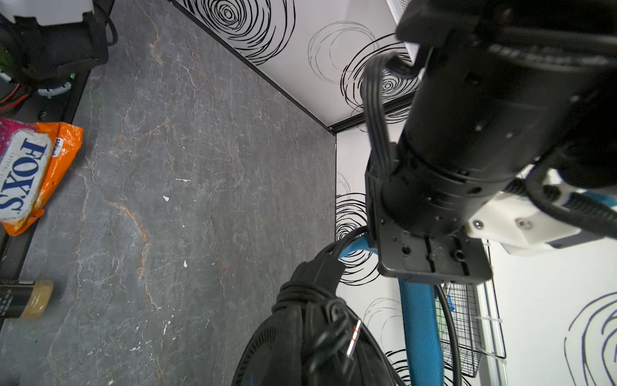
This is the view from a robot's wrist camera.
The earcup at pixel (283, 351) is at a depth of 0.07 meters.
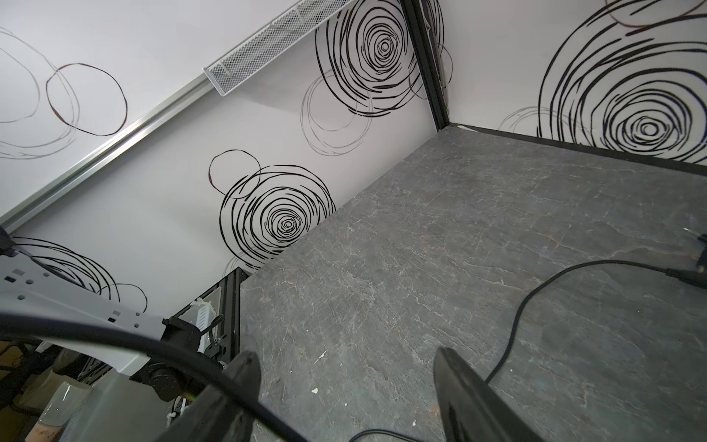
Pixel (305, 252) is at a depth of 0.61 meters.
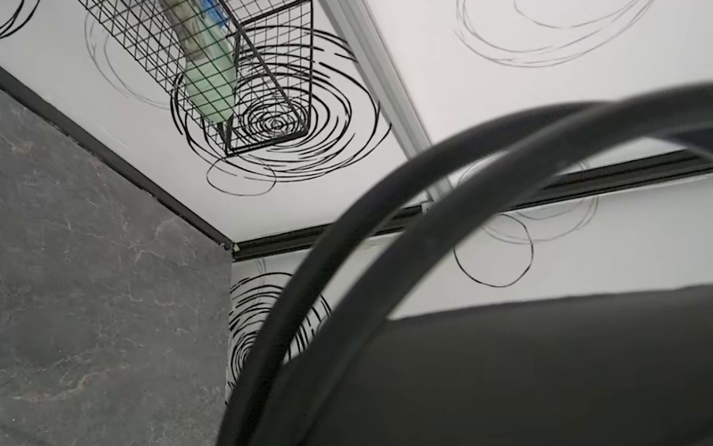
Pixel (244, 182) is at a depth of 0.88 meters.
